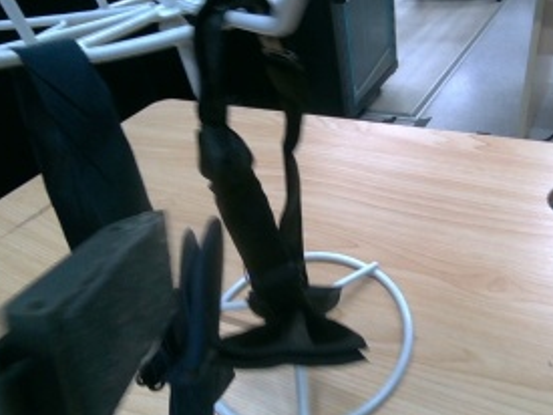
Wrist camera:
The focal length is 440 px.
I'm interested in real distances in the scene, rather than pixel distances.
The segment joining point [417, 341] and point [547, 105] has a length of 1636 millimetres.
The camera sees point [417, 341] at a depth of 256 millimetres.
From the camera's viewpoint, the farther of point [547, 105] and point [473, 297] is point [547, 105].
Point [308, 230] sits 357 millimetres from the camera.
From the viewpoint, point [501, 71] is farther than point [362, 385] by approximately 1655 millimetres.
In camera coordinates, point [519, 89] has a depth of 1738 millimetres.
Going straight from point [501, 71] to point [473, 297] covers 1990 millimetres.
